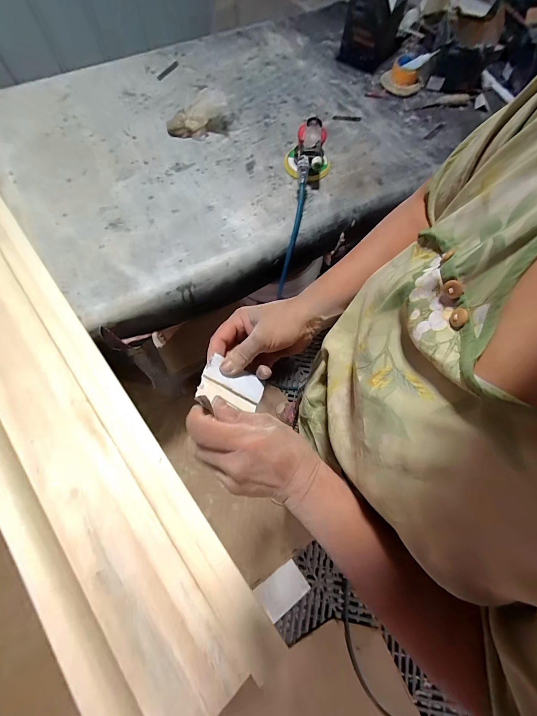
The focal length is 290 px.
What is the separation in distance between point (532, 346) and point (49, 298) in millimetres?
460

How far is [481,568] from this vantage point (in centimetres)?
16.8

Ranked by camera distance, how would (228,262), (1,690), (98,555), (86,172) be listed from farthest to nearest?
(1,690) → (86,172) → (228,262) → (98,555)

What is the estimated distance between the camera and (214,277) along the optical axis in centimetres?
62.2

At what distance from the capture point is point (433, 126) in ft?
2.73

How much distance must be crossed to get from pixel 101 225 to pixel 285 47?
2.885 ft

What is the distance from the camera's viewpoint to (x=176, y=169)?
71.9 centimetres

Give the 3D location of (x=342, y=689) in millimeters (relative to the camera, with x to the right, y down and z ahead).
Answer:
(224, 999, 886)

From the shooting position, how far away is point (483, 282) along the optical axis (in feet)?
0.58

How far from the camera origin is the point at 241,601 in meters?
0.27

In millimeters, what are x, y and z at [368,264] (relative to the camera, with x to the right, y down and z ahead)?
(107, -100, 315)

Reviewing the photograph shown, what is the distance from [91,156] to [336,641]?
1.56 m

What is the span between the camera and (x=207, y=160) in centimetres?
74.9

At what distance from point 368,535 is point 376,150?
92.2cm

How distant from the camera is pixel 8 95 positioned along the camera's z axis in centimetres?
73.8

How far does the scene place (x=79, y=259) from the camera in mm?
607

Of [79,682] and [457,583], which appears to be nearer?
[457,583]

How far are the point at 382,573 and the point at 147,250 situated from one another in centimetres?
66.1

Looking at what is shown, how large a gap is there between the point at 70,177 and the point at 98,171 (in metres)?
0.06

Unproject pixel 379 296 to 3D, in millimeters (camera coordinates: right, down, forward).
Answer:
(95, -53, 253)

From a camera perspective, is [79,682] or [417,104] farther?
[417,104]

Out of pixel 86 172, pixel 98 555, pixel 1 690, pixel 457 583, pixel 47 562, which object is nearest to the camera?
pixel 457 583

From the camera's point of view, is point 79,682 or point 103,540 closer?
point 79,682
